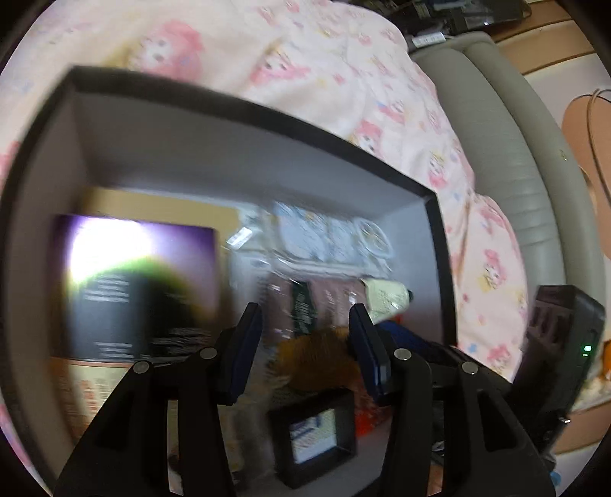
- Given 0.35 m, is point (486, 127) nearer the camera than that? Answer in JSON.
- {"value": false}
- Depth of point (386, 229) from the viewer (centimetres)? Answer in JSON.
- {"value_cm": 26}
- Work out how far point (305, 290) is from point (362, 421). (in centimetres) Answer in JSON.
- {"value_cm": 15}
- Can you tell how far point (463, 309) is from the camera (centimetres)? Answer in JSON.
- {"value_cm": 35}
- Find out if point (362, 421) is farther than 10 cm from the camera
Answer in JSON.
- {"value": true}
